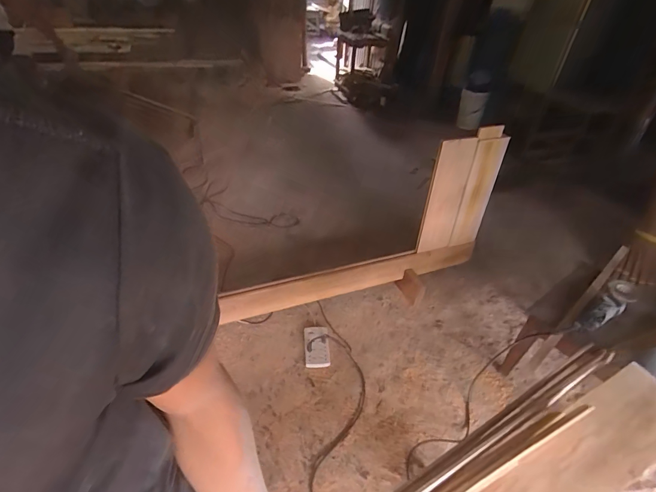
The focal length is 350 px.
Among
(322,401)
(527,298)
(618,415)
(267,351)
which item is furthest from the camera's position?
(527,298)

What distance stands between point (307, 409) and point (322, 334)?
34.2 cm

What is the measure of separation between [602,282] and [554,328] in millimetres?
411

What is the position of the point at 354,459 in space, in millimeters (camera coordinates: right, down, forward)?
(98, 789, 1305)

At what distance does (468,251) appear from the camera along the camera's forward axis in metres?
1.936

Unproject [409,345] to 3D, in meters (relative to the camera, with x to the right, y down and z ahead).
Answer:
(0.388, 0.471, 1.682)

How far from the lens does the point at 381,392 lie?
1.512 meters

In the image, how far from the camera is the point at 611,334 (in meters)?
1.343

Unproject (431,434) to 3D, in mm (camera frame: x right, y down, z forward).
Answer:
(404, 739, 1385)

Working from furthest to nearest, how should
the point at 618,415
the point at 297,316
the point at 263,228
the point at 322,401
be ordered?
the point at 263,228
the point at 297,316
the point at 322,401
the point at 618,415

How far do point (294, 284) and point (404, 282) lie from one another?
1.960 ft

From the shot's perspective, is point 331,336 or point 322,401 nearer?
point 322,401

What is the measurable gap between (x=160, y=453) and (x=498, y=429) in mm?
657

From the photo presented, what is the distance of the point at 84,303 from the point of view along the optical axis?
0.129 meters

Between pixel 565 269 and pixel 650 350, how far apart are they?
23.39 inches

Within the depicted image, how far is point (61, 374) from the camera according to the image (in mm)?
134

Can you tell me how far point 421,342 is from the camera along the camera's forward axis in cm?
172.3

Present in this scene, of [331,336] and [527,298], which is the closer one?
[331,336]

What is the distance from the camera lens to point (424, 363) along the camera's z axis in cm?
162.1

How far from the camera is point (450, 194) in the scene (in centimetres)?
176.5

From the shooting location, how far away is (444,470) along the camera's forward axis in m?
0.605

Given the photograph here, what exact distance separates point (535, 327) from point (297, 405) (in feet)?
3.183

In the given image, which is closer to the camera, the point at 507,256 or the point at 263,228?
the point at 507,256
